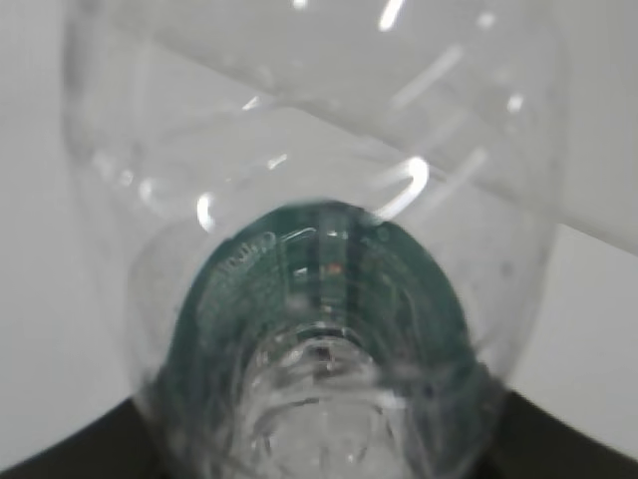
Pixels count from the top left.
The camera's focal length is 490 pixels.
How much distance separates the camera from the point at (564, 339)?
39.8 cm

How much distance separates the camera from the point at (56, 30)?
50.1 cm

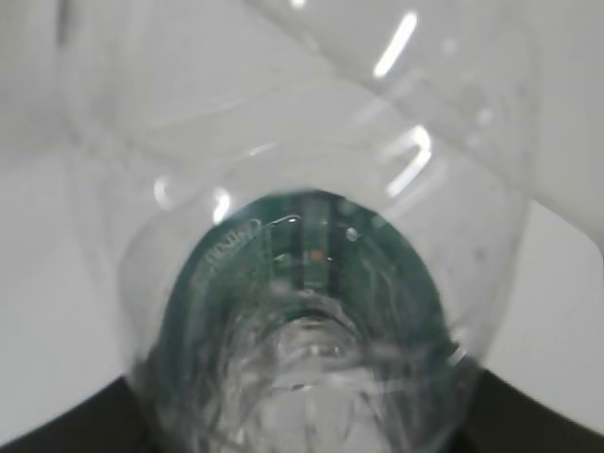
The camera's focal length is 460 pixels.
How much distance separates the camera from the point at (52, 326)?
28.7 cm

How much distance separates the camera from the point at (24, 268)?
29.9 cm

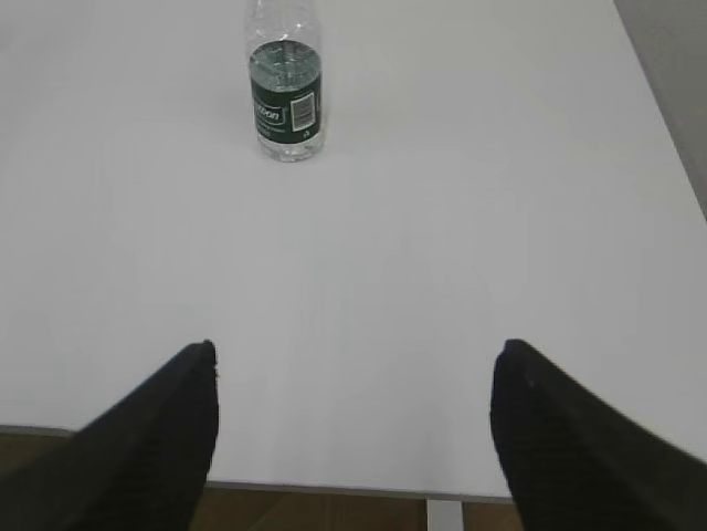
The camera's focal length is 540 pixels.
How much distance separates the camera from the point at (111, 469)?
7.6 cm

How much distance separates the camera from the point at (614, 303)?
38.5 cm

